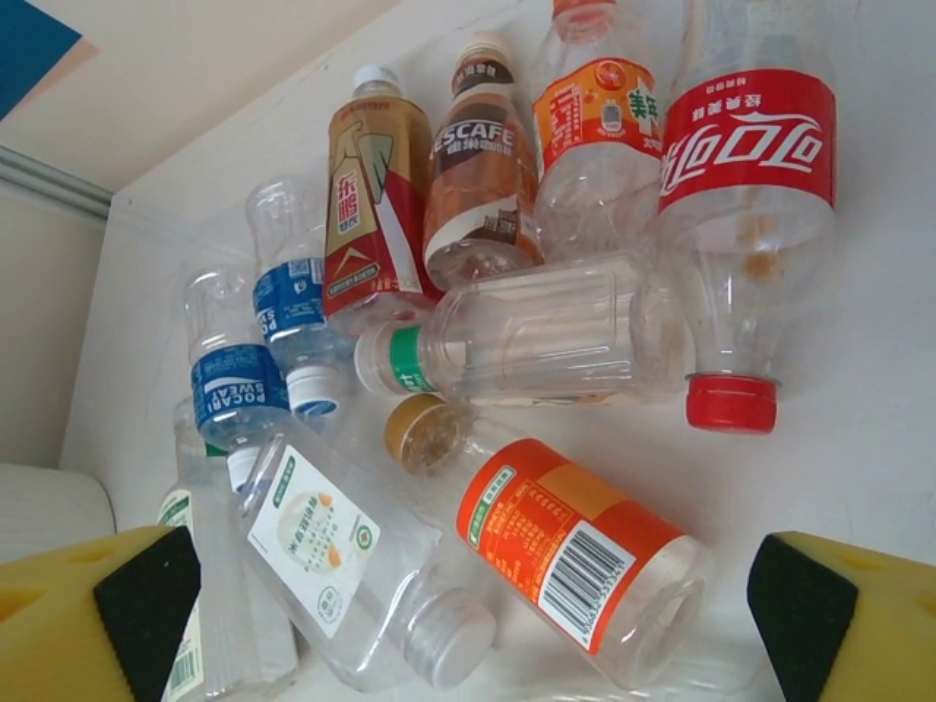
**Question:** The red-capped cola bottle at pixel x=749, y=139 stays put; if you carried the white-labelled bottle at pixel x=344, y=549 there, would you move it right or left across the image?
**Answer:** Right.

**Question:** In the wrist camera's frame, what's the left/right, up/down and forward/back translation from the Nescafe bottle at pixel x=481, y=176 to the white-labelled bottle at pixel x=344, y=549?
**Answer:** 6.6 cm to the left; 18.0 cm down; 0.3 cm forward.

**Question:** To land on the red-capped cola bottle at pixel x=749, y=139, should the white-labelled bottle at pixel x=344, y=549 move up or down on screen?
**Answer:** Up.

